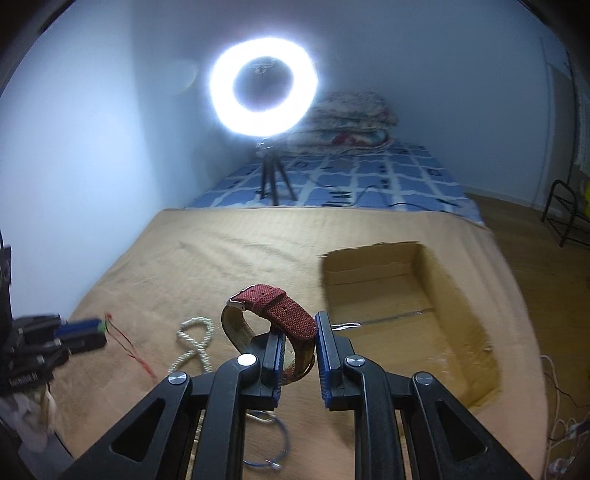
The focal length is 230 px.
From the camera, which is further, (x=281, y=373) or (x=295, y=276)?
(x=295, y=276)

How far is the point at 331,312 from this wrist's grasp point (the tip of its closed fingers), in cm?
19.6

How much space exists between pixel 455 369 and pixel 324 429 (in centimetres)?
17.6

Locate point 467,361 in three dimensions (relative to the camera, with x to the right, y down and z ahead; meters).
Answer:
(0.209, 0.127, 0.197)

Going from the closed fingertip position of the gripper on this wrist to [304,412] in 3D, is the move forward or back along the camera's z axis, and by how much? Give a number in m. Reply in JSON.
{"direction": "forward", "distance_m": 0.085}

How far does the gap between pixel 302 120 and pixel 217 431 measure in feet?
3.824

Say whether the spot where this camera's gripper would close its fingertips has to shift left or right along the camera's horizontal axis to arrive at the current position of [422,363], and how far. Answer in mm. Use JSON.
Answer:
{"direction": "right", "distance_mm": 155}

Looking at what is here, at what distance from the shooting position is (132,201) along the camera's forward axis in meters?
0.566

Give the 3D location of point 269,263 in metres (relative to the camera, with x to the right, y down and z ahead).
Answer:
(-0.051, 0.012, 0.428)

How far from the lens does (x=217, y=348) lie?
29.4 cm

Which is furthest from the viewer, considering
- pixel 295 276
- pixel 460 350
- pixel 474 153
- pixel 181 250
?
pixel 474 153

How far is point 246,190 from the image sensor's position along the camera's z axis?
2.600ft

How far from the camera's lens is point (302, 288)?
36.8cm

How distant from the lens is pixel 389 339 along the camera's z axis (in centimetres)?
26.6

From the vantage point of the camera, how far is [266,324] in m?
0.321

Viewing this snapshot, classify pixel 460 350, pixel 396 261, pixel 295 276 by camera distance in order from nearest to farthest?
pixel 460 350 → pixel 396 261 → pixel 295 276

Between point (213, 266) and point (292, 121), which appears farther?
point (292, 121)

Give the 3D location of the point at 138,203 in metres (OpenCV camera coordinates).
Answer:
(-0.509, -0.174, 0.590)

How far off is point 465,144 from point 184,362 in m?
1.845

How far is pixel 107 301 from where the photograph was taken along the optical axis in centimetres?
39.2

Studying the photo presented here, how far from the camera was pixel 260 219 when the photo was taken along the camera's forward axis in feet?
1.846

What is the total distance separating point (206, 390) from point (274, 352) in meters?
0.032

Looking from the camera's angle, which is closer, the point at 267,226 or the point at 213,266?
the point at 213,266

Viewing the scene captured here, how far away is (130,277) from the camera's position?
450 mm

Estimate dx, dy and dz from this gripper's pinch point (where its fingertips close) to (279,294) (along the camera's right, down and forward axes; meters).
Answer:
(-0.009, -0.018, -0.020)

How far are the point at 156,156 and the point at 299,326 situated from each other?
2.632 ft

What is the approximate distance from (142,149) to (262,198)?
450 millimetres
